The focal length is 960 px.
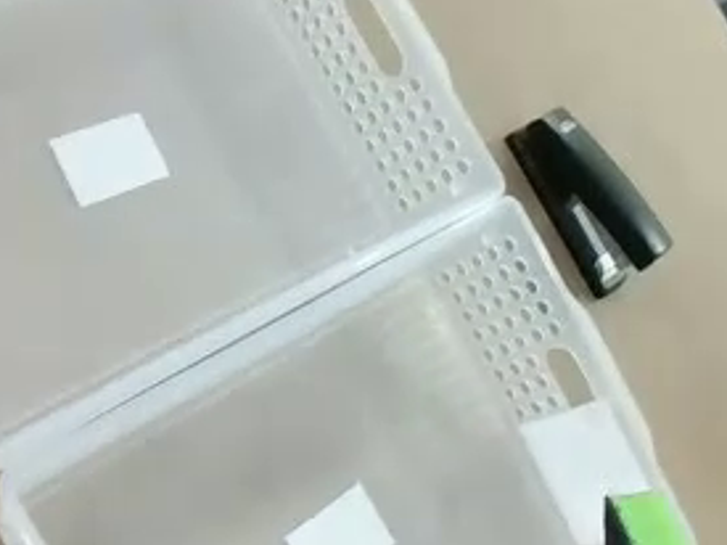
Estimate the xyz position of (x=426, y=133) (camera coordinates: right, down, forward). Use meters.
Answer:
(0.033, -0.071, 0.488)

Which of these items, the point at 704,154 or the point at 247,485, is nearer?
the point at 247,485

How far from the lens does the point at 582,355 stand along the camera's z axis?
0.47 meters

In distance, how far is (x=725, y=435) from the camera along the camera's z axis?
2.087ft

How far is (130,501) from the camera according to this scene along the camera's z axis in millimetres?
387

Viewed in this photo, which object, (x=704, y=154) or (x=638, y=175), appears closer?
(x=638, y=175)

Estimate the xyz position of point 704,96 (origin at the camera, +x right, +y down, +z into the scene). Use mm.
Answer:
(287, -147, 764)

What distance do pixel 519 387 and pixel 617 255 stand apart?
0.454ft

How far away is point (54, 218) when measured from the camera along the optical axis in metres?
0.41

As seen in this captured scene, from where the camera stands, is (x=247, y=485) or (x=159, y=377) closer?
(x=159, y=377)

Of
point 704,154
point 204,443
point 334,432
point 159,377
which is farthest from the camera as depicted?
point 704,154

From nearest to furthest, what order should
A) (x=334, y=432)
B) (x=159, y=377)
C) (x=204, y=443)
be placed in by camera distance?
(x=159, y=377), (x=204, y=443), (x=334, y=432)

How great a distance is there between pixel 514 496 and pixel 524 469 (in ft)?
0.06

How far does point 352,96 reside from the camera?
0.51 metres

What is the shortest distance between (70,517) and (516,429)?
0.25 m

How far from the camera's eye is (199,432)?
41.6 centimetres

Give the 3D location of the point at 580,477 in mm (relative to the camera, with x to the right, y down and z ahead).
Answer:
(117, 110, 502)

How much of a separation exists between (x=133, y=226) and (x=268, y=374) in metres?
0.09

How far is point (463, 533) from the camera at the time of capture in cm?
47.9

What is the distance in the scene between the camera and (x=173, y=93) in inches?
18.32

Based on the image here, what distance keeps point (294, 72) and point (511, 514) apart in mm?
265

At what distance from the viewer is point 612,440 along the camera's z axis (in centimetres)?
48.0

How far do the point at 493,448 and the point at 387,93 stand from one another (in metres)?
0.20
